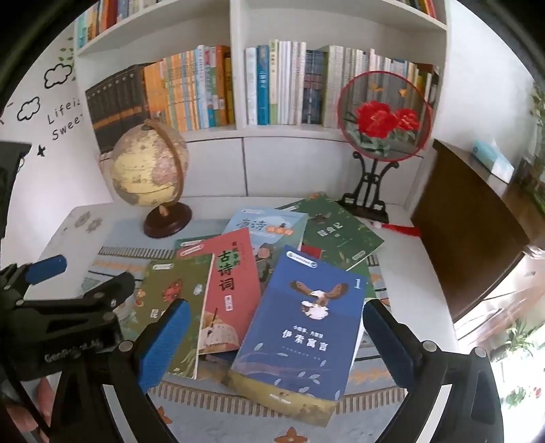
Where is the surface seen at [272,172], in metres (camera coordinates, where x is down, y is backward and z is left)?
(-0.180, -0.526, 0.007)

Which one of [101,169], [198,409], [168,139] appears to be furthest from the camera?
[101,169]

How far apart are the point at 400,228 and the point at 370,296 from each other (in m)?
0.24

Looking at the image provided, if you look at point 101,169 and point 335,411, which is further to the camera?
point 101,169

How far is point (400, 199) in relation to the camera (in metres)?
0.55

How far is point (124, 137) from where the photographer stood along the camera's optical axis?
0.30 m

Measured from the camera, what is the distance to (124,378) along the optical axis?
0.05m

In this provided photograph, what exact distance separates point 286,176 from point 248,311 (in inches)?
14.35

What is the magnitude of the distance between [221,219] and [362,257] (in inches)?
13.27

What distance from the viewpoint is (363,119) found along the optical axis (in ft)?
1.18

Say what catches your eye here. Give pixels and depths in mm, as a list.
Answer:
- black stand (370, 190): 476 mm
- dark green book (337, 235): 451 mm
- flying eagle (319, 309): 318 mm

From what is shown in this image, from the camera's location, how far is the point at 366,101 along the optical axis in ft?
1.08

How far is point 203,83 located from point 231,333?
0.54 metres

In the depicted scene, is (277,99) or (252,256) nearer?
(252,256)

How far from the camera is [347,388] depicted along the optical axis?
24.7 centimetres

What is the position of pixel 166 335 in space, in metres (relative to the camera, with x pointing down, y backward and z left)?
(0.044, -0.082, 0.051)

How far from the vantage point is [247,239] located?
39.4 cm

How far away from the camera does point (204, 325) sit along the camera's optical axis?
299mm
